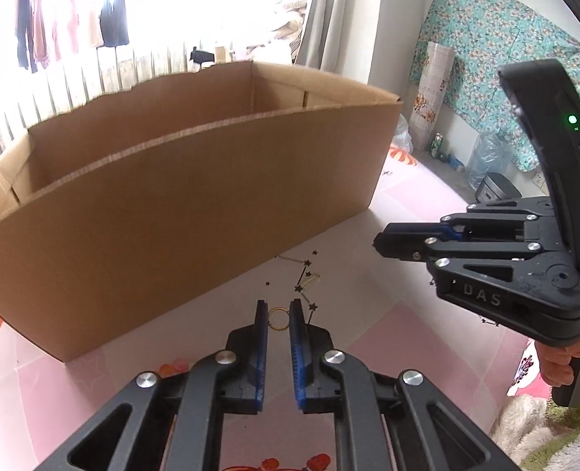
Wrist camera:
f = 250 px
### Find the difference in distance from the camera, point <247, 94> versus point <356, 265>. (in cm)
11.8

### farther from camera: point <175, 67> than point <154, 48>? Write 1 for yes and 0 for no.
1

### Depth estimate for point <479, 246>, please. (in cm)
9.6

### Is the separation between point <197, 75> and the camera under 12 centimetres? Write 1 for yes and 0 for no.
0

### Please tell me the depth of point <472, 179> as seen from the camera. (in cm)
131.0

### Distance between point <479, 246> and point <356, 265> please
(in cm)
9.7

